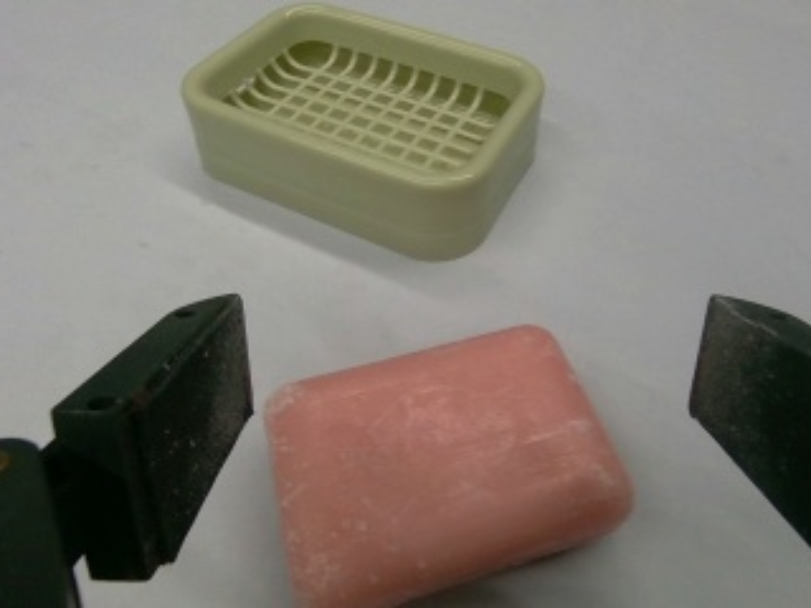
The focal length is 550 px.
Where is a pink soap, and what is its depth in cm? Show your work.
Position in the image: (447, 462)
Endpoints: (280, 510), (604, 428)
Size in pixels = sqrt((604 - 280)^2 + (510 - 428)^2) = 334 px
Physical size ≈ 7.6 cm
Depth = focal length * physical size / size in pixels = 550 * 7.6 / 334 = 12.5 cm
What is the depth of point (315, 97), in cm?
22.1
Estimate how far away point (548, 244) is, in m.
0.20
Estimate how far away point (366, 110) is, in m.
0.22
